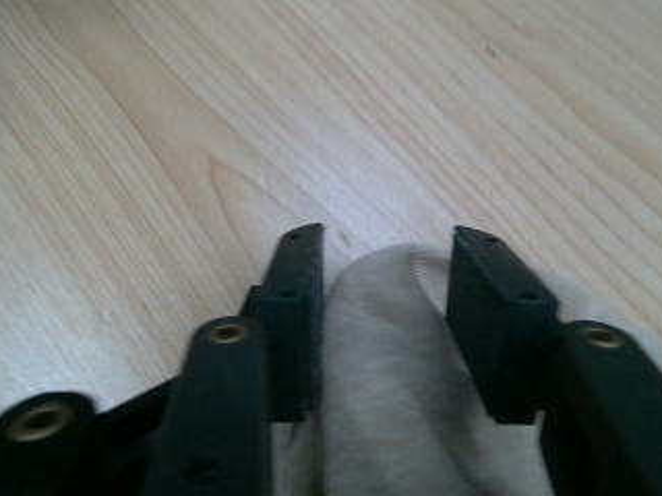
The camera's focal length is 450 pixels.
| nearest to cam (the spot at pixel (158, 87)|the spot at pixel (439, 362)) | The spot at pixel (439, 362). |
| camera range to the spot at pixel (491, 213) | 129 millimetres. |
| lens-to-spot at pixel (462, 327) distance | 86 millimetres. |
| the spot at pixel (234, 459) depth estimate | 46 millimetres. |
